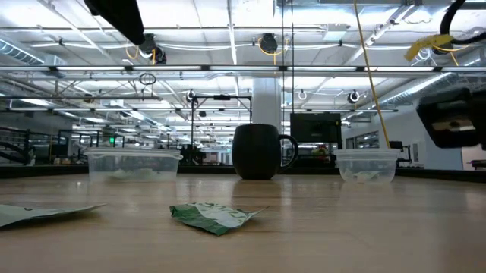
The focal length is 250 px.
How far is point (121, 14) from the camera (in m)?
0.23
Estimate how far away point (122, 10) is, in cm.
22.6
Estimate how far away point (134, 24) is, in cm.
23.2
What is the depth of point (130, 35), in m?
0.26
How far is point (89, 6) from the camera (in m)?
0.29
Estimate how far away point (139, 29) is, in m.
0.23
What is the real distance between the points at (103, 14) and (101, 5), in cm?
0.9
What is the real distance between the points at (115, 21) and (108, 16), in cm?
0.8
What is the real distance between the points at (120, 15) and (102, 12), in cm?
5.2
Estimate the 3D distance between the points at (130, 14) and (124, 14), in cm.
0.5
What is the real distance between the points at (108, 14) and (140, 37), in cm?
3.8
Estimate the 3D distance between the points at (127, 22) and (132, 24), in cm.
0.4
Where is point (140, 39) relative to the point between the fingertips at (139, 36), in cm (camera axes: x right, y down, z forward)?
-0.4, -0.2, 1.3
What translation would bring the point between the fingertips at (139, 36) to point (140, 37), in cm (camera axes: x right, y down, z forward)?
-0.4, -0.4, 1.3
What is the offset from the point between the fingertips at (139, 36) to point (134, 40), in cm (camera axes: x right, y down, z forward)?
-0.9, 0.0, 1.1
